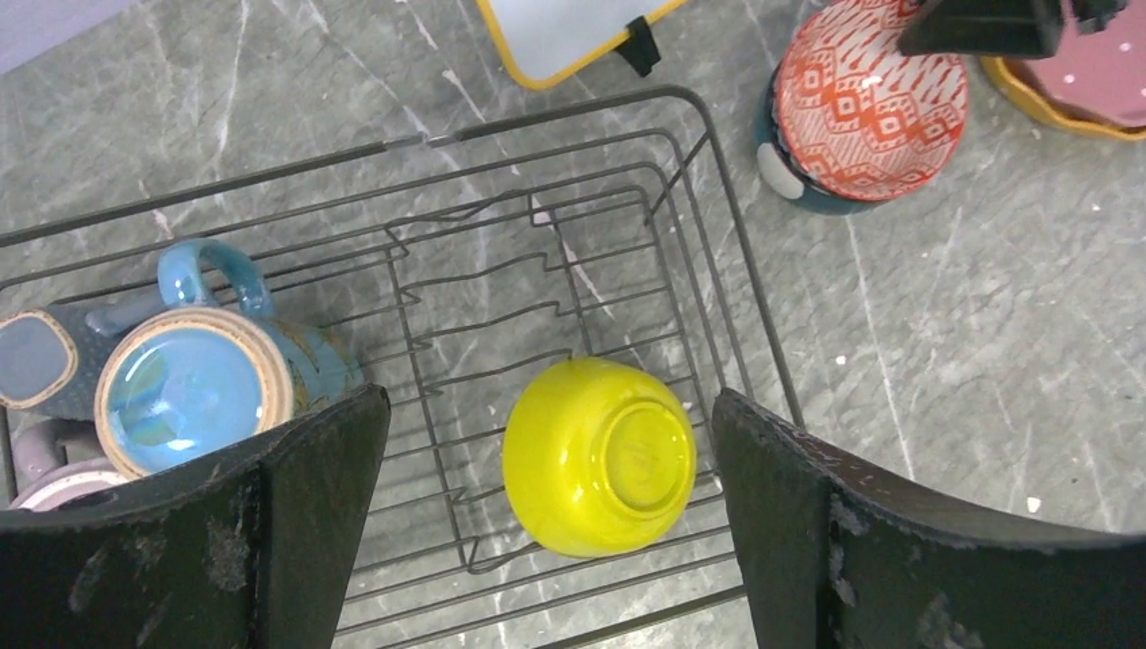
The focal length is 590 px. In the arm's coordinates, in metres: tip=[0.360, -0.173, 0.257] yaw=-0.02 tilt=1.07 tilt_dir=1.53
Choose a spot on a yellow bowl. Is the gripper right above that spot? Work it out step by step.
Yellow bowl: pixel (599, 453)
Spot straight below the gripper: (548, 414)
Gap right in the picture ≈ 0.024 m
Gap up in the picture ≈ -0.019 m
Picture right, in the arm's axes = (cos(yaw), sin(yaw)) = (cos(-0.02), sin(-0.02)) = (1.000, -0.020)
Picture up, in the arm's axes = (-sin(yaw), cos(yaw)) = (0.020, 1.000)
Move = gap right × picture right + gap up × picture up = 0.024 × (1.000, -0.020) + (-0.019) × (0.020, 1.000) = (0.024, -0.019) m
Goal = tip + move = (0.360, -0.173) + (0.024, -0.019) = (0.384, -0.192) m
Distance to move = √(0.024² + (-0.019)²) = 0.031 m
Lined up (within 0.02 m)? 0.031 ≥ 0.02, so no
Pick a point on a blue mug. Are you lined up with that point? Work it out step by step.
Blue mug: pixel (216, 372)
Spot straight below the gripper: (548, 414)
Gap right in the picture ≈ -0.142 m
Gap up in the picture ≈ 0.014 m
Picture right, in the arm's axes = (cos(yaw), sin(yaw)) = (cos(-0.02), sin(-0.02)) = (1.000, -0.020)
Picture up, in the arm's axes = (-sin(yaw), cos(yaw)) = (0.020, 1.000)
Move = gap right × picture right + gap up × picture up = -0.142 × (1.000, -0.020) + 0.014 × (0.020, 1.000) = (-0.142, 0.017) m
Goal = tip + move = (0.360, -0.173) + (-0.142, 0.017) = (0.218, -0.156) m
Distance to move = √((-0.142)² + 0.017²) = 0.143 m
Lined up (within 0.02 m)? 0.143 ≥ 0.02, so no
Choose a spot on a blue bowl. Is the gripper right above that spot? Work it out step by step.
Blue bowl: pixel (781, 175)
Spot straight below the gripper: (548, 414)
Gap right in the picture ≈ 0.143 m
Gap up in the picture ≈ 0.151 m
Picture right, in the arm's axes = (cos(yaw), sin(yaw)) = (cos(-0.02), sin(-0.02)) = (1.000, -0.020)
Picture up, in the arm's axes = (-sin(yaw), cos(yaw)) = (0.020, 1.000)
Move = gap right × picture right + gap up × picture up = 0.143 × (1.000, -0.020) + 0.151 × (0.020, 1.000) = (0.146, 0.148) m
Goal = tip + move = (0.360, -0.173) + (0.146, 0.148) = (0.506, -0.025) m
Distance to move = √(0.146² + 0.148²) = 0.208 m
Lined up (within 0.02 m)? 0.208 ≥ 0.02, so no
